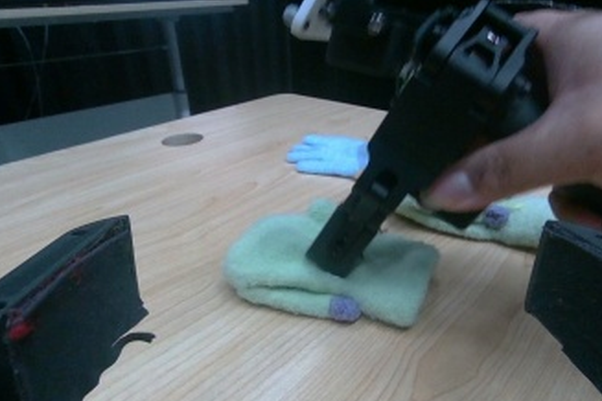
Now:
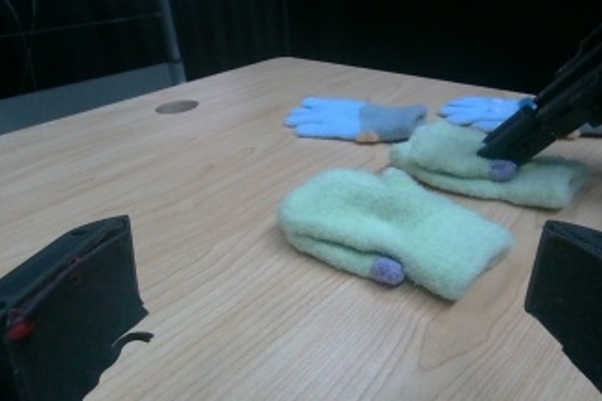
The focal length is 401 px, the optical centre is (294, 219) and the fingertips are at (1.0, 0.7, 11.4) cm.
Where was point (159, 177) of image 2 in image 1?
[164, 209]
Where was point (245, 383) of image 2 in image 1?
out of view
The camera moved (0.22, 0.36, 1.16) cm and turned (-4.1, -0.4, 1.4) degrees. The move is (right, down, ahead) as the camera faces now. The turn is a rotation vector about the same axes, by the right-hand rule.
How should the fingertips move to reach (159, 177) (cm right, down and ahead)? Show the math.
Same point in image 1: (164, 209)
Lens distortion: small
With the camera's turn undone = (164, 209) rotated by (4.1, 0.4, -1.4) degrees = (166, 183)
Shift in x = 166 - 159 = 7 px, too small to triangulate
Depth by eye: about 31.6 cm
Right of the camera = (x - centre x) * depth / focal length = (159 - 294) * 31.6 / 401 = -10.6 cm
Down from the camera = (y - centre y) * depth / focal length = (177 - 219) * 31.6 / 401 = -3.3 cm
From the fingertips = (right, down, depth) - fingertips = (-10.6, -3.3, 31.6) - (1.0, 0.7, 11.4) = (-11.6, -4.0, 20.2) cm
Is that point where the fingertips would close? no
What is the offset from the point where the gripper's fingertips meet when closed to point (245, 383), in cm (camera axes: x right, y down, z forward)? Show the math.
Same point in image 1: out of view, so can't triangulate
Depth by eye: about 15.7 cm
Right of the camera = (x - centre x) * depth / focal length = (245 - 294) * 15.7 / 401 = -1.9 cm
Down from the camera = (y - centre y) * depth / focal length = (383 - 219) * 15.7 / 401 = 6.4 cm
From the fingertips = (right, down, depth) - fingertips = (-1.9, 6.4, 15.7) - (1.0, 0.7, 11.4) = (-2.9, 5.7, 4.3) cm
Is that point where the fingertips would close? no
